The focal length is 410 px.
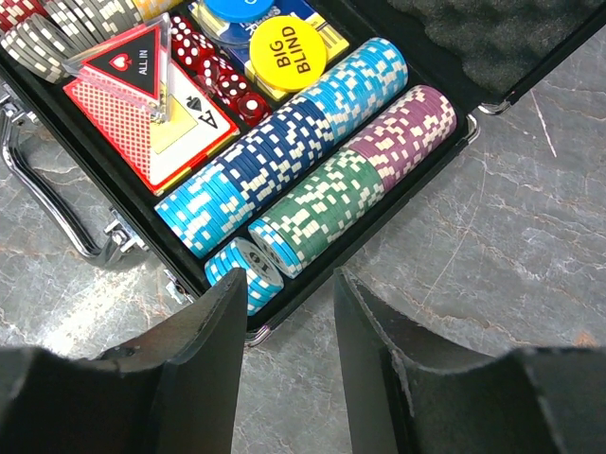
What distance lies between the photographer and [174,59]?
265mm

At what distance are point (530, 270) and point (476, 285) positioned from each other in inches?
1.65

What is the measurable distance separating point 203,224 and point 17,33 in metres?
0.160

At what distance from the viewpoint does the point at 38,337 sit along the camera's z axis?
0.237 metres

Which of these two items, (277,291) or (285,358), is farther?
(285,358)

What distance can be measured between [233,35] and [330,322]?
0.640 ft

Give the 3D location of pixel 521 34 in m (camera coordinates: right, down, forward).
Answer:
(0.119, -0.105, 0.225)

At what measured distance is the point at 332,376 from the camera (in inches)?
9.89

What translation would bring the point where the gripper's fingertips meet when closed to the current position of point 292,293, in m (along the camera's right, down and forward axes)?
(-0.002, 0.020, 0.079)

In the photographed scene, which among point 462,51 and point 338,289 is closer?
point 338,289

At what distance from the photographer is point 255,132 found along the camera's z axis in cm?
23.8

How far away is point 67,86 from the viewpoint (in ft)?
0.808

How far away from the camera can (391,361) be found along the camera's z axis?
66mm

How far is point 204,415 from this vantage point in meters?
0.076

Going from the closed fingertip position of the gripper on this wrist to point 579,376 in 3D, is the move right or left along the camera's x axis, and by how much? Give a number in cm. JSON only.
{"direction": "right", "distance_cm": 2.6}

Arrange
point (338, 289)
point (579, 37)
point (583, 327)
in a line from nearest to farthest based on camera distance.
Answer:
point (338, 289)
point (579, 37)
point (583, 327)

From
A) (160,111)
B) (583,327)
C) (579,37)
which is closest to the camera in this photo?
(579,37)

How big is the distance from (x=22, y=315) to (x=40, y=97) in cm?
12.9

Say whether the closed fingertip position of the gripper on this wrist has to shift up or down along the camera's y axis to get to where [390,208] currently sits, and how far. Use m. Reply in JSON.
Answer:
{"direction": "up", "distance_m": 0.029}

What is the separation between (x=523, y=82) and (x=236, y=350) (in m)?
0.223

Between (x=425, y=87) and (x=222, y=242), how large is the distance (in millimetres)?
157

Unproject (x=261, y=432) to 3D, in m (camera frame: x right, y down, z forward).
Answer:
(-0.024, 0.121, 0.239)

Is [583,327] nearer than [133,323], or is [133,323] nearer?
[133,323]

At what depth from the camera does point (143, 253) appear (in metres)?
0.256

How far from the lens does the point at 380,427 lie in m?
0.071

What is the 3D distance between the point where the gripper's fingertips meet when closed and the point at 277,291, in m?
0.080

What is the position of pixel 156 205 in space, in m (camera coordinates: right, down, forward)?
(-0.081, -0.012, 0.224)
